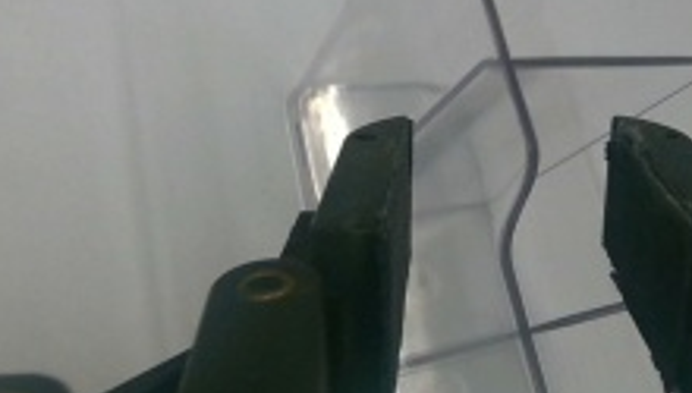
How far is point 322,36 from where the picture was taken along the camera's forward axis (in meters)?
0.22

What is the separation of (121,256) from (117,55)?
0.06 m

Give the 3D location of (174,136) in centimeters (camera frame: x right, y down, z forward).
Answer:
(-4.5, -1.6, 19.0)

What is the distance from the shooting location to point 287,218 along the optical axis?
192 mm

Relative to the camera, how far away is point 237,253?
18.5 centimetres

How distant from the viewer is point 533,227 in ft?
0.71

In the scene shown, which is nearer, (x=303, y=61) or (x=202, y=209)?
(x=202, y=209)

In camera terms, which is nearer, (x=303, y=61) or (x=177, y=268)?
(x=177, y=268)

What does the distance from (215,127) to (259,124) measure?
0.01m

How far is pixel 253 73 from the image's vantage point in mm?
204

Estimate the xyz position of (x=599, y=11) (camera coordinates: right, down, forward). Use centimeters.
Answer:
(9.2, -6.8, 23.5)

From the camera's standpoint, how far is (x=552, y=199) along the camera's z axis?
22.4 centimetres

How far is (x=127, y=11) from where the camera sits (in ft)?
0.65

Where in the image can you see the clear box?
(570, 42)

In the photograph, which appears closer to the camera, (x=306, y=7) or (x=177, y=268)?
(x=177, y=268)

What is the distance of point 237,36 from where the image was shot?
206 mm
